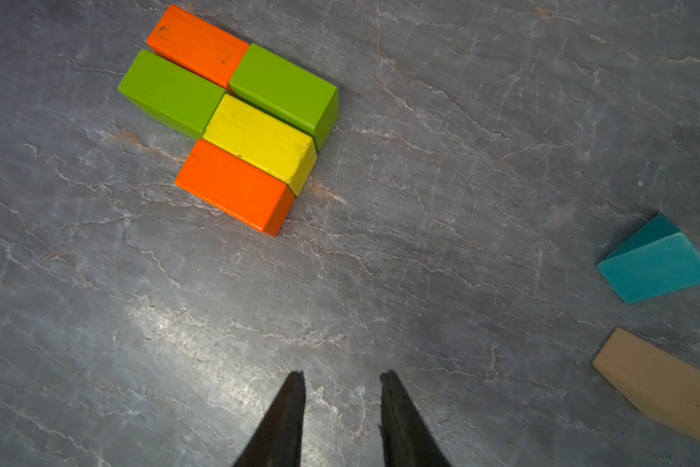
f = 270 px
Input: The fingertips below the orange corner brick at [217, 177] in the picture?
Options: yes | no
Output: yes
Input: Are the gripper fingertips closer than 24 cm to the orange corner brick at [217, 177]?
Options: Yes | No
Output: Yes
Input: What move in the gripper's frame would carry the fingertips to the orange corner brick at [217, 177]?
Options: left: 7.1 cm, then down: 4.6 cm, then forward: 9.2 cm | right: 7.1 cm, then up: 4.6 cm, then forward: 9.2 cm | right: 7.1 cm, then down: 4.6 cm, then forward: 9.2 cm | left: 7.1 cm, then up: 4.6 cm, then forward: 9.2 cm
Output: left: 7.1 cm, then up: 4.6 cm, then forward: 9.2 cm
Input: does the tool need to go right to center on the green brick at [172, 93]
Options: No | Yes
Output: No
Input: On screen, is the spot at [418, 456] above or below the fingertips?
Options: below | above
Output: below
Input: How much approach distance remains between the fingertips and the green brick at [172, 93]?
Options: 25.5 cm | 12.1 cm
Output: 12.1 cm
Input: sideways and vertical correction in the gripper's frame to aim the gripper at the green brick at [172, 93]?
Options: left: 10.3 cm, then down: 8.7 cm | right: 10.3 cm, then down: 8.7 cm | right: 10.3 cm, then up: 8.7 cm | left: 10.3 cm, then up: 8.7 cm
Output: left: 10.3 cm, then up: 8.7 cm
